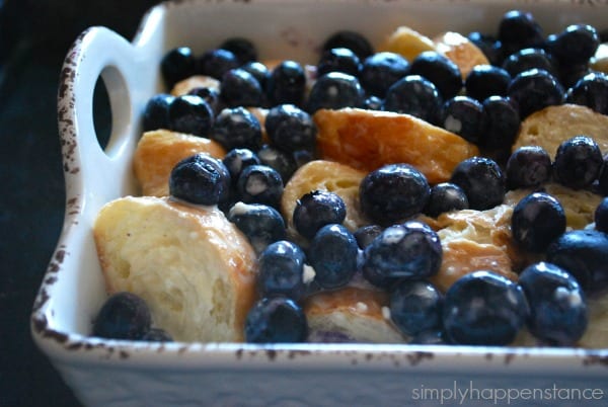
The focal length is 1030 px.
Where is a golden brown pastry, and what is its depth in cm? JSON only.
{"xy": [178, 265], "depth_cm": 22.4}
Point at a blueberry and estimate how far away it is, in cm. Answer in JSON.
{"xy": [483, 310], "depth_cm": 20.0}
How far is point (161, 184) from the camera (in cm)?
25.0
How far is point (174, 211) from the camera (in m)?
0.223
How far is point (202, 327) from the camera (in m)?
0.220
